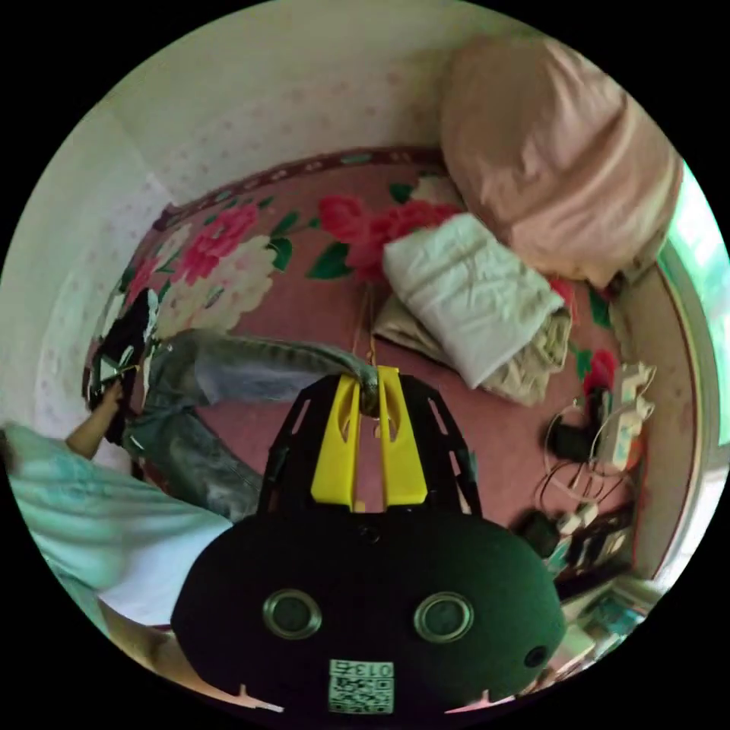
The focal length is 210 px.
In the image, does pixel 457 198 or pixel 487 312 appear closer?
pixel 487 312

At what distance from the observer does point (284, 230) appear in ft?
2.566

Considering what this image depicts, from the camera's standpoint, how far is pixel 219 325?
670mm

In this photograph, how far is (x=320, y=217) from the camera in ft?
2.536

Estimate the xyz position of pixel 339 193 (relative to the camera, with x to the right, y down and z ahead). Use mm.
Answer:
(-138, -872, 823)

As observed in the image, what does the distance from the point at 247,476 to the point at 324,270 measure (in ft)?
2.230

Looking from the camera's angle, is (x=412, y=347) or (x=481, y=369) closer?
(x=481, y=369)

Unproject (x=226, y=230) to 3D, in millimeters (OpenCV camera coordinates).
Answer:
(-800, -806, 896)

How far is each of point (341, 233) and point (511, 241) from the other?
23.86 inches

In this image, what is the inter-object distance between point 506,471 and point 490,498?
7.4cm

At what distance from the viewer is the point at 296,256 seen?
711 millimetres

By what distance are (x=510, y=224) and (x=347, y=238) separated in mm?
568

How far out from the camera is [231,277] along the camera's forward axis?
743 millimetres

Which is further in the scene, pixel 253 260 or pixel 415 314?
pixel 253 260

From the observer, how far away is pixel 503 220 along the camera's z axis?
492 mm

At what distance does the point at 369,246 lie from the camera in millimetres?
677

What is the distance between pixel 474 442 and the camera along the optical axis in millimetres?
444

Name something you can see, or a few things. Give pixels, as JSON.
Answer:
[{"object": "jeans", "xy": [251, 365]}, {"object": "pink pillow", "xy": [555, 152]}]
